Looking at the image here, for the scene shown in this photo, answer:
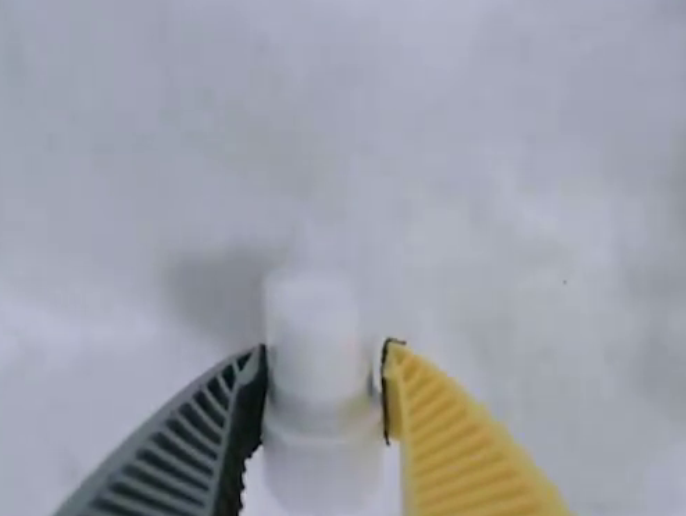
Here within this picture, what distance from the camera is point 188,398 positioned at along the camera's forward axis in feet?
0.364

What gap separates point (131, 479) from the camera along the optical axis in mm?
91

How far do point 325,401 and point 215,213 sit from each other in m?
0.058

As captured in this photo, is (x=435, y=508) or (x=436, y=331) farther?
(x=436, y=331)

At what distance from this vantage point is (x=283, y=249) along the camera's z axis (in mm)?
154

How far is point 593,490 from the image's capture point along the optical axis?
172 millimetres

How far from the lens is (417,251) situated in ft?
0.505

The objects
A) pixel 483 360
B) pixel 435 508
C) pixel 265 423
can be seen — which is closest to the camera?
pixel 435 508

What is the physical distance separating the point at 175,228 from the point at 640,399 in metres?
0.127

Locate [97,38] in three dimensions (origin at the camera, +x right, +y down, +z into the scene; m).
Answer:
(-0.055, -0.049, 0.142)

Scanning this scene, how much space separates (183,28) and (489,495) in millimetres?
115

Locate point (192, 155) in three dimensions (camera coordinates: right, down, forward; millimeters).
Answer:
(-36, -24, 148)

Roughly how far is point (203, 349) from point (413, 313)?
0.179 feet

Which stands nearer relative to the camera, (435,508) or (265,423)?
(435,508)

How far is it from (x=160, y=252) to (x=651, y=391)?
131mm

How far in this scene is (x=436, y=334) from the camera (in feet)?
0.526

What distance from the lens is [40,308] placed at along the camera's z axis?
0.159 m

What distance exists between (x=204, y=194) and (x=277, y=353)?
0.163 ft

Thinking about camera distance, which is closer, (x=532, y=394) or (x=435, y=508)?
(x=435, y=508)

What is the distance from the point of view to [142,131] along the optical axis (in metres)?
0.147

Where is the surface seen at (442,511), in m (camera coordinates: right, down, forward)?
(0.014, 0.036, 0.089)

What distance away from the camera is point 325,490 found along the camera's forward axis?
122 mm

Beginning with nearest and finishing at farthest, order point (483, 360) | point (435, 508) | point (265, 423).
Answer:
1. point (435, 508)
2. point (265, 423)
3. point (483, 360)
